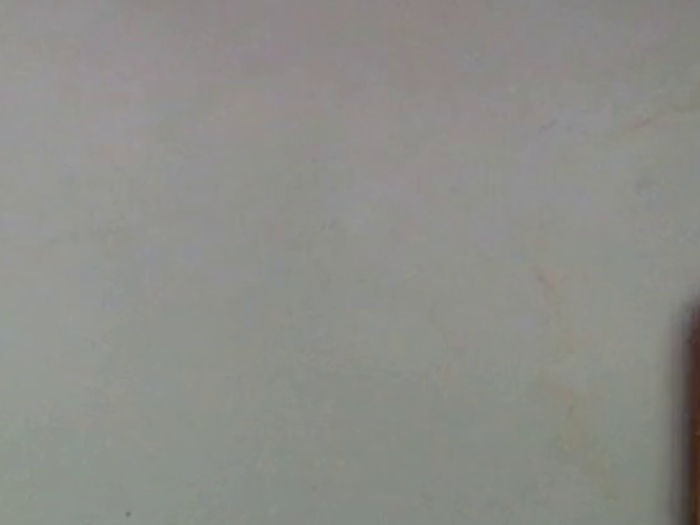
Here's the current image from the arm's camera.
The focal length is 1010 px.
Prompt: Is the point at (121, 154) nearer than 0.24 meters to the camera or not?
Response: Yes

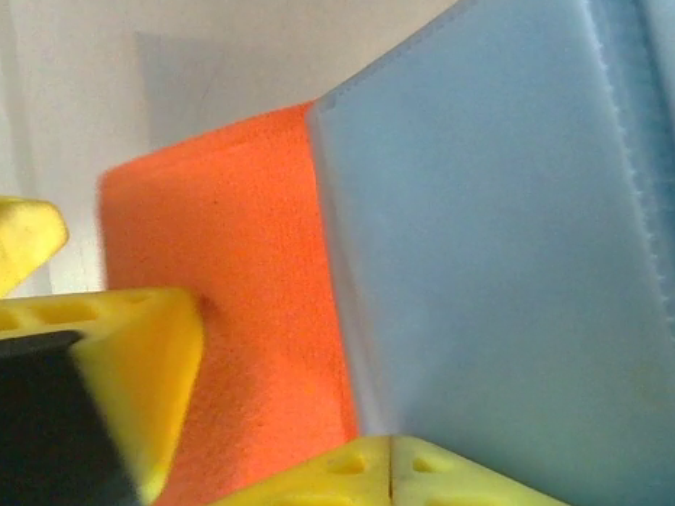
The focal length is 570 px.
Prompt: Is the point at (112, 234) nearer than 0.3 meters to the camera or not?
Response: Yes

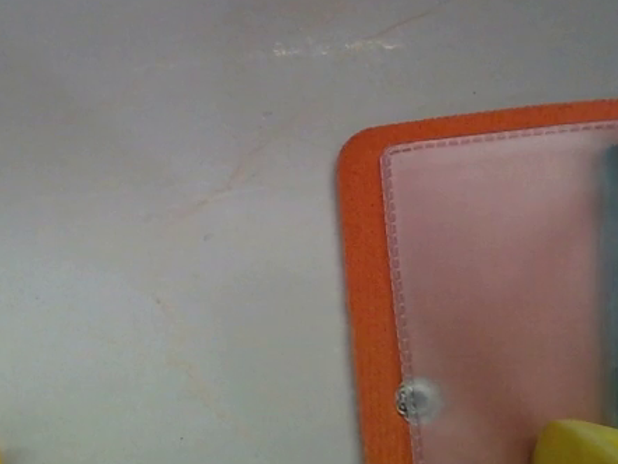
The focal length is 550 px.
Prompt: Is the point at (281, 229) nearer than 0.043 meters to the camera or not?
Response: No

